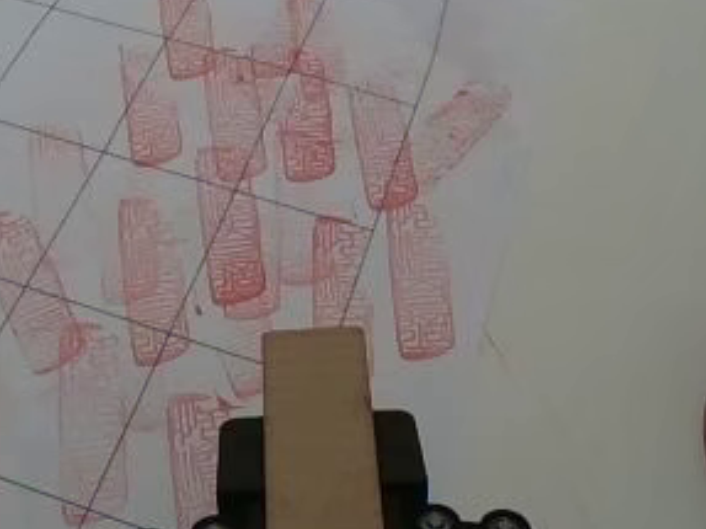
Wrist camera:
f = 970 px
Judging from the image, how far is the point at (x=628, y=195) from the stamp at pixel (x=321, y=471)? 12.7 cm
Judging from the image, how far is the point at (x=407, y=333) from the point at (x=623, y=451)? 5.2 cm
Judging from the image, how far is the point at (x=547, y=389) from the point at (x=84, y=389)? 9.8 cm
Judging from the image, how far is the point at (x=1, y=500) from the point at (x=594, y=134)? 16.4 cm
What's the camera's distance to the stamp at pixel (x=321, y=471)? 15.0 cm
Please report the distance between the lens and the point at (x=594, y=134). 24.9 cm
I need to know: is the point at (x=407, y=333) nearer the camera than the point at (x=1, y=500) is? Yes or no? no
